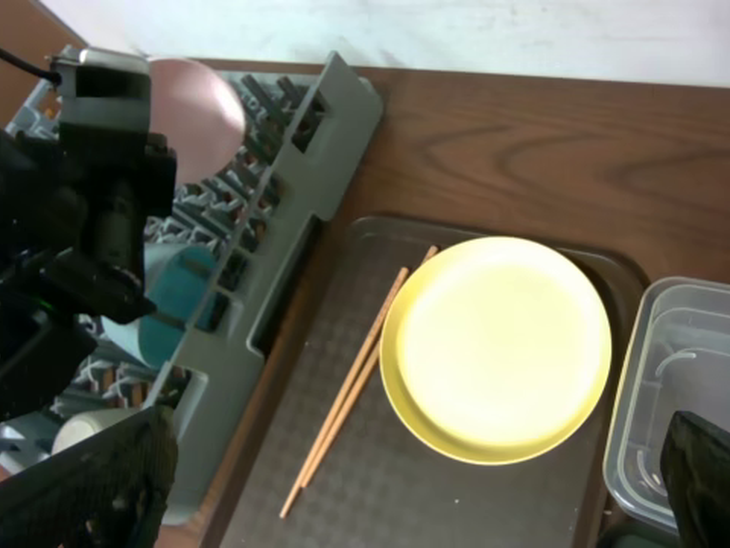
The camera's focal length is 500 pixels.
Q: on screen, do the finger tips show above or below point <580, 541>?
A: In the photo, the finger tips are above point <580, 541>.
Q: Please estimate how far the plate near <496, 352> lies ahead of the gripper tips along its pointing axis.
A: The plate near <496, 352>: 10.7 in.
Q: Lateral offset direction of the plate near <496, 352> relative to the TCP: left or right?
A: It's right for the plate near <496, 352>.
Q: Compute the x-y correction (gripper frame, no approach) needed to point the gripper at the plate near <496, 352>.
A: The gripper should go 2.7 in to the right and 6.2 in down.
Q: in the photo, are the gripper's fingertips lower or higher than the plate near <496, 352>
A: The gripper's fingertips are lower in the photo.
